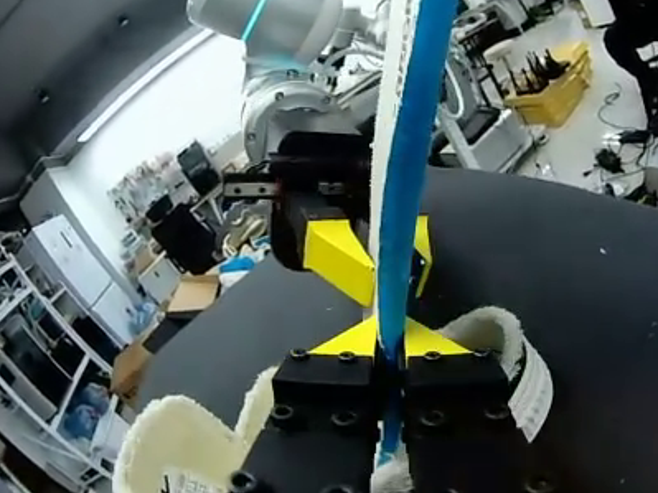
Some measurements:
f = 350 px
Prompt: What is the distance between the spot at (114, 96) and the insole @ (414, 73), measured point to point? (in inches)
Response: Approximately 191.3 inches

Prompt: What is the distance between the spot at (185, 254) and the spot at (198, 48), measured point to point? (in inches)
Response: Approximately 108.4 inches

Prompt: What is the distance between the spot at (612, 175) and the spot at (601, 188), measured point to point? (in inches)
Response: Approximately 4.7 inches

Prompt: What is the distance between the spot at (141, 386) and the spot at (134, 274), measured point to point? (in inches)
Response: Approximately 163.5 inches

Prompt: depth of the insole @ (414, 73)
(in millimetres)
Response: Approximately 56 millimetres

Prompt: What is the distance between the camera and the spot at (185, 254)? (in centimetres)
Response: Approximately 341.2 centimetres

